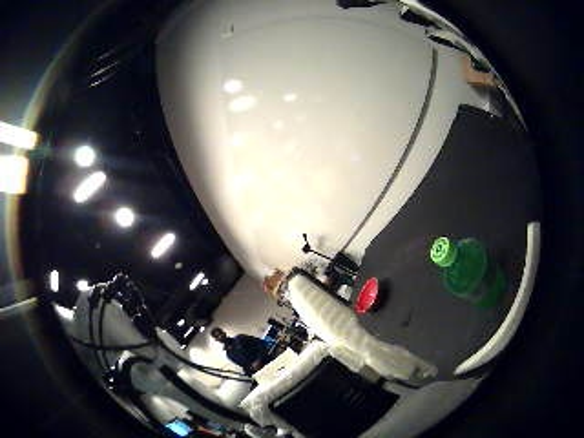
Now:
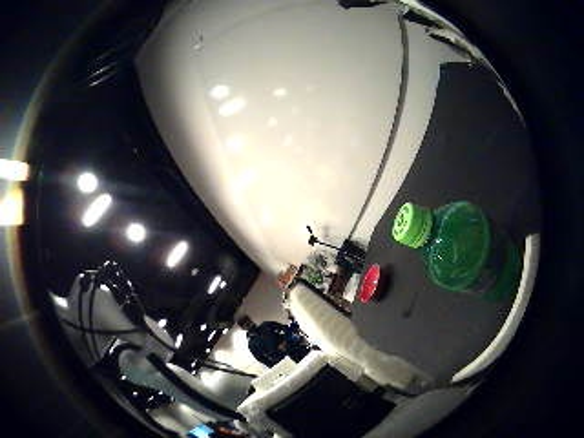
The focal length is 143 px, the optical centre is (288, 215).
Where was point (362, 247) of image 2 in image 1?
[354, 260]
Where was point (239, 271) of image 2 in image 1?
[223, 270]
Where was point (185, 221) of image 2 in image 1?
[175, 212]
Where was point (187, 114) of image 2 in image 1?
[198, 103]
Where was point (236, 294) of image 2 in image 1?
[217, 293]
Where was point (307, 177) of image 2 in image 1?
[312, 188]
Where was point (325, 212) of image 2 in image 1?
[321, 223]
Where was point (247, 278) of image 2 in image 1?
[230, 278]
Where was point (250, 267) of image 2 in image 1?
[235, 267]
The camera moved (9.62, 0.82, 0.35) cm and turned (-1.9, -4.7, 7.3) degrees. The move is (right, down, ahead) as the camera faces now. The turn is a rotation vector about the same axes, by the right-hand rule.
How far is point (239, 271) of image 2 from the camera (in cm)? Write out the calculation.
Same point in image 1: (223, 270)
Lens distortion: too large to triangulate
Estimated depth: about 471.1 cm
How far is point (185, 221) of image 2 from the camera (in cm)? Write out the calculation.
Same point in image 1: (175, 212)
Lens distortion: too large to triangulate
Estimated depth: about 282.3 cm
